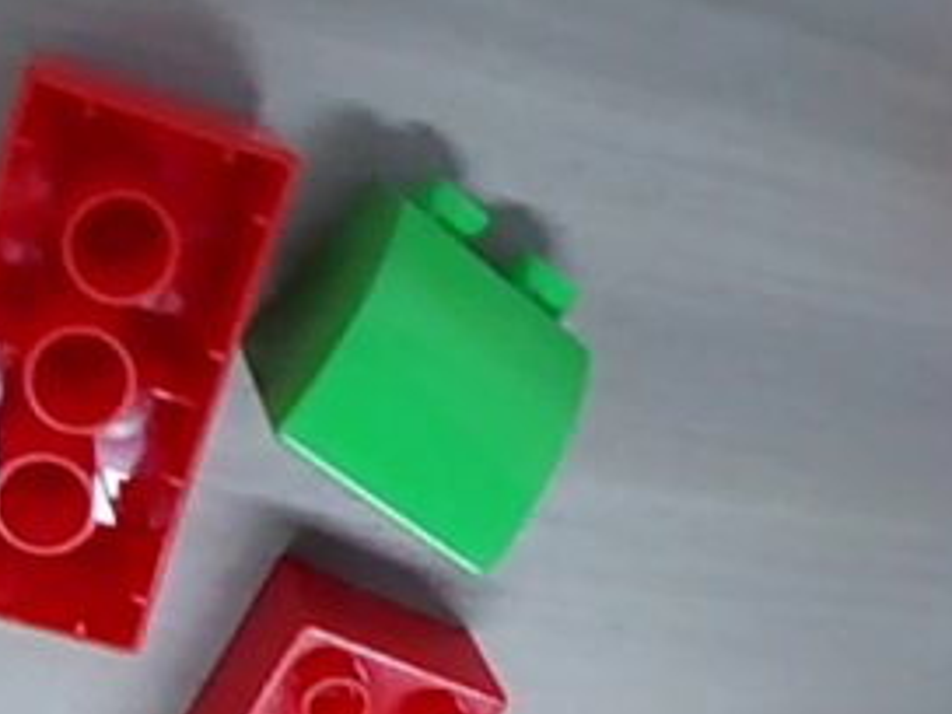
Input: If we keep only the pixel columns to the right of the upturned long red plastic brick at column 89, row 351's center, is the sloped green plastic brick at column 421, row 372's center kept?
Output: yes
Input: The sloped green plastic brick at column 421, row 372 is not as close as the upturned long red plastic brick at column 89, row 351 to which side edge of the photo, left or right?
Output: left
